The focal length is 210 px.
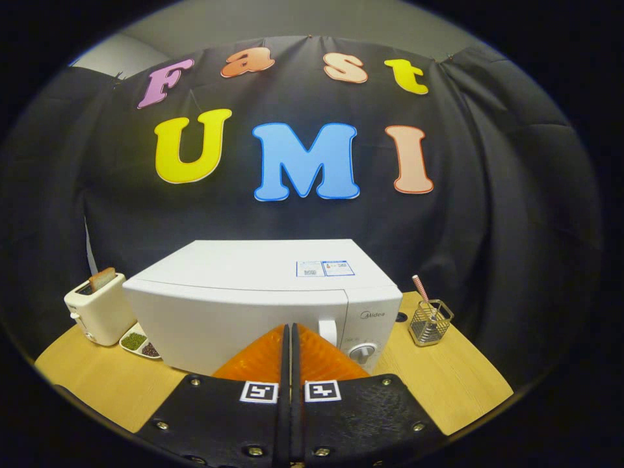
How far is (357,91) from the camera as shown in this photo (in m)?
0.618

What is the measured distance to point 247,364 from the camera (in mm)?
84

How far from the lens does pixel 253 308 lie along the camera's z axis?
7.71 inches

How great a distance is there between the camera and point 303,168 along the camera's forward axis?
65.0 centimetres

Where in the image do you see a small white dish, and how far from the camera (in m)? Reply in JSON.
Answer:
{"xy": [140, 343], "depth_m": 0.310}

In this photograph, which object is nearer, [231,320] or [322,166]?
[231,320]

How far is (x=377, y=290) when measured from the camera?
0.216 meters

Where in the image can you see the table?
(444,383)

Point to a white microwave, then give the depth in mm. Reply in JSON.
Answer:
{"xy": [255, 305], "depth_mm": 195}

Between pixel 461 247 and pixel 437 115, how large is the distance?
605 mm

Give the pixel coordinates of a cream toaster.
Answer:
[99, 311]

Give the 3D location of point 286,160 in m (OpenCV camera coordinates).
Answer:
(-0.078, -0.269, 0.642)

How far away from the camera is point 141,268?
643 mm

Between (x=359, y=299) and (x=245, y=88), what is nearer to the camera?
(x=359, y=299)

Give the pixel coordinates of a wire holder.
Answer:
(430, 321)

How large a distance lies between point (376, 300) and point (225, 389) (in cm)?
17.6

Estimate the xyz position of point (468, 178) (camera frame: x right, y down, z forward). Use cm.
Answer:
(56.5, -23.3, 58.7)

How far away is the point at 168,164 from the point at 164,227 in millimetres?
266

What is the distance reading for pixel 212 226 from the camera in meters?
0.658

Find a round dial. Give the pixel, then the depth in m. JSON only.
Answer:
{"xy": [361, 351], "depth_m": 0.214}

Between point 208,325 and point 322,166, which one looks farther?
point 322,166

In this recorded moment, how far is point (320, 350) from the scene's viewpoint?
0.103 meters

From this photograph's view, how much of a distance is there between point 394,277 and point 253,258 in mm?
570
